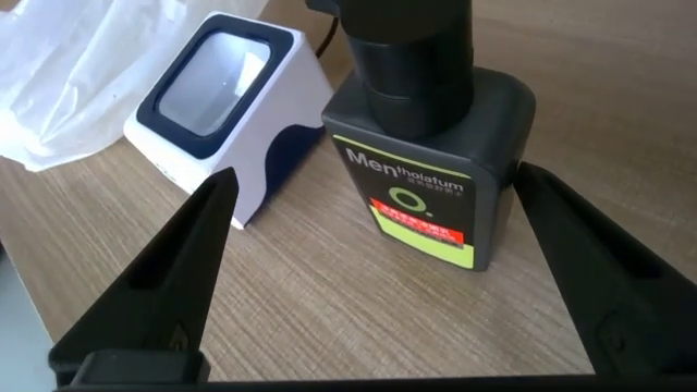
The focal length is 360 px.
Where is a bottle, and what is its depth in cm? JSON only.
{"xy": [427, 114], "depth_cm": 10.6}
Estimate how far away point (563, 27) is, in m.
0.27
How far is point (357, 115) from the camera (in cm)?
12.2
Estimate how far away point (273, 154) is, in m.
0.23
